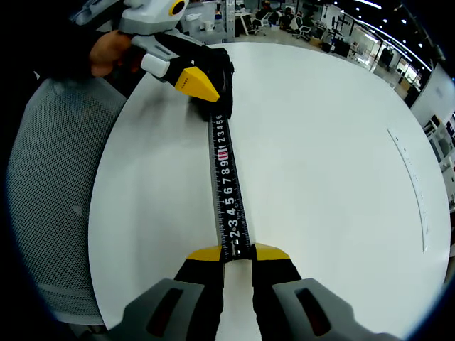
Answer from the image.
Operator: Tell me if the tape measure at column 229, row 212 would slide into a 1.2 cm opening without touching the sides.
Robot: no
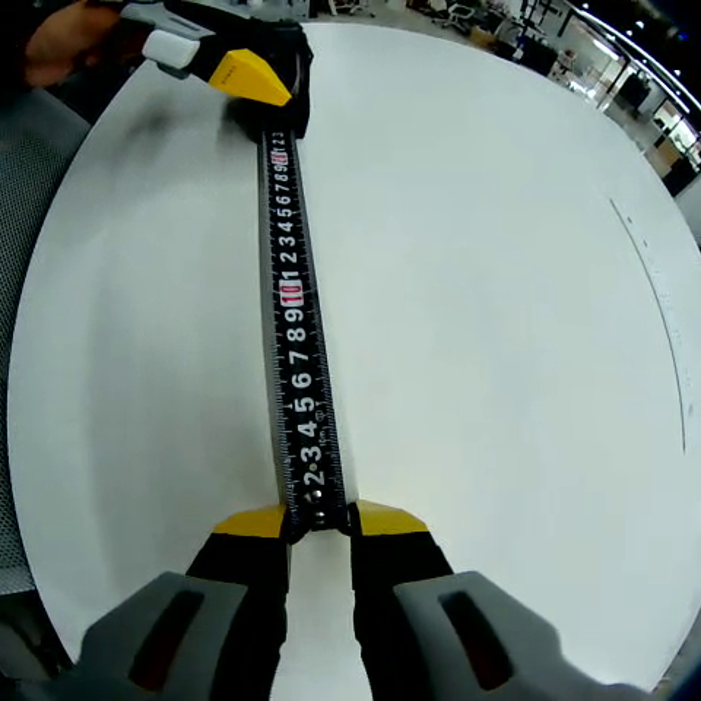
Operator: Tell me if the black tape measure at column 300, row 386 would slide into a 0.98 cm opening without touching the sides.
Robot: no
